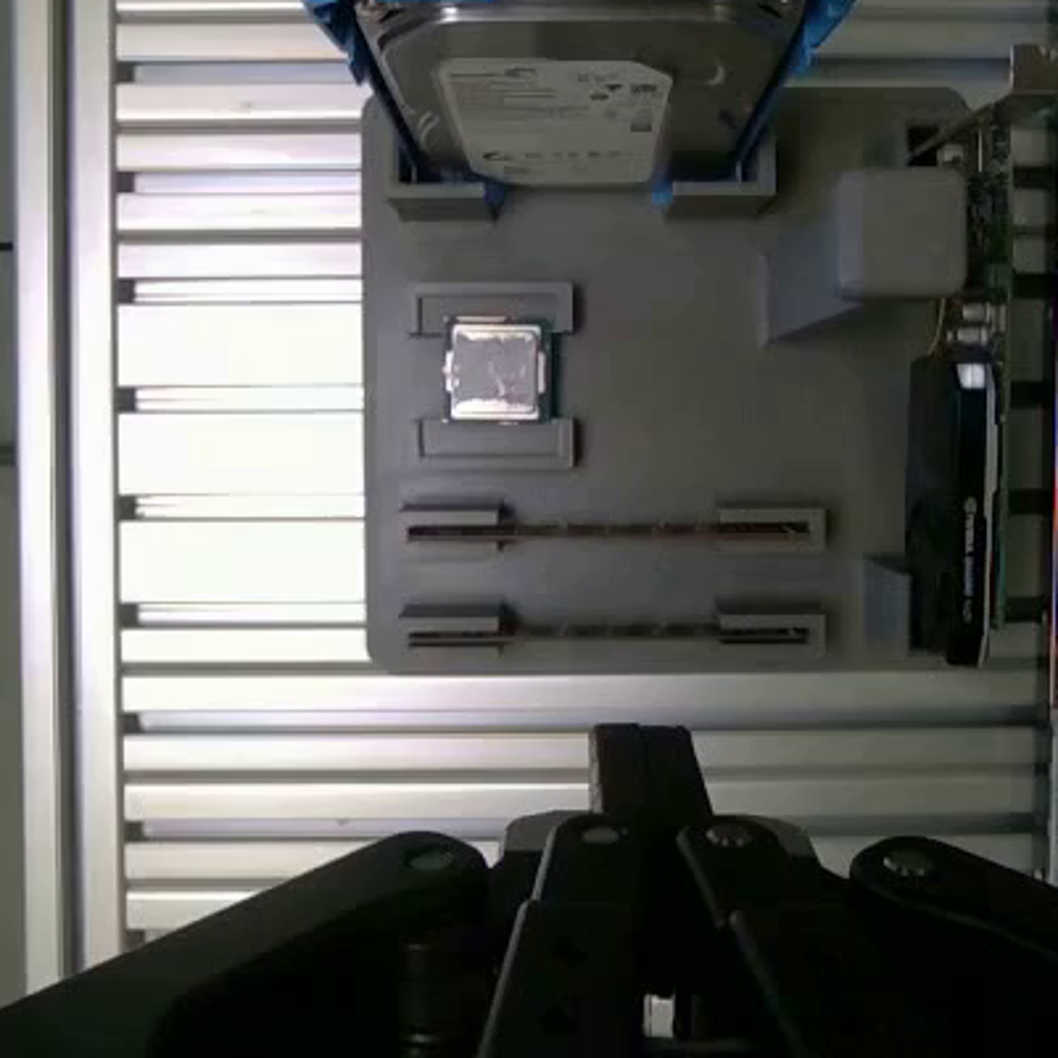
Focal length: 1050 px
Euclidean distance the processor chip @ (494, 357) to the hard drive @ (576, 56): 13.1cm.
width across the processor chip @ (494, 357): 3.5cm.
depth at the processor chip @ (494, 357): 35.8cm.
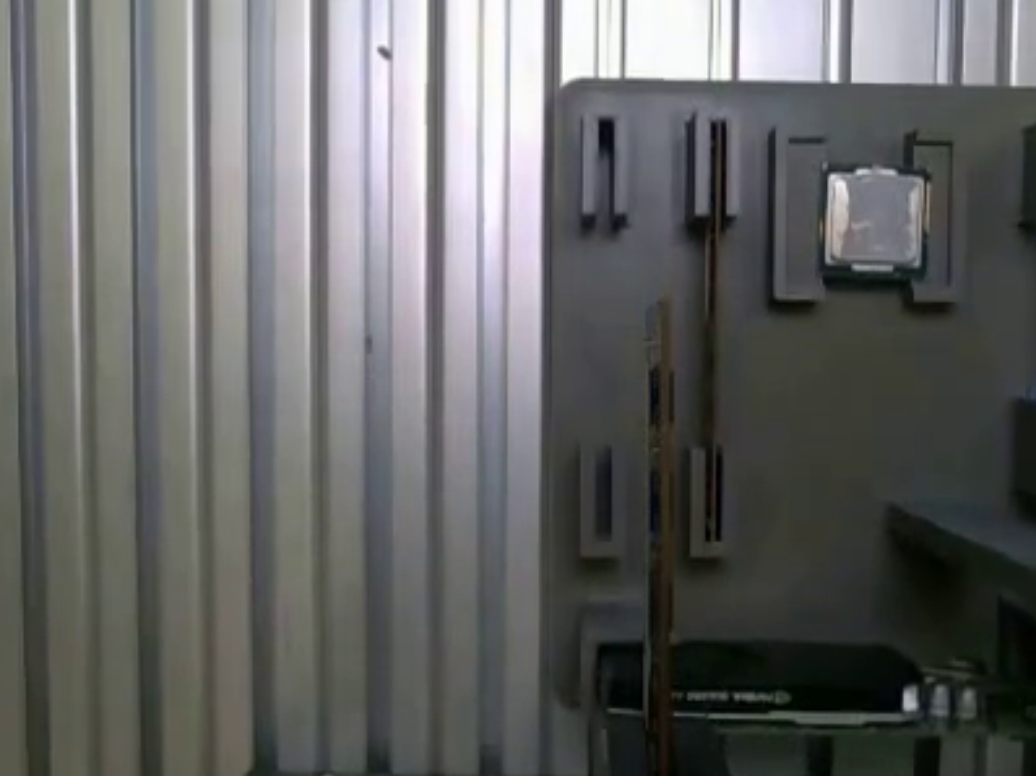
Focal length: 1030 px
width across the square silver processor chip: 3.4cm.
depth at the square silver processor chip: 33.6cm.
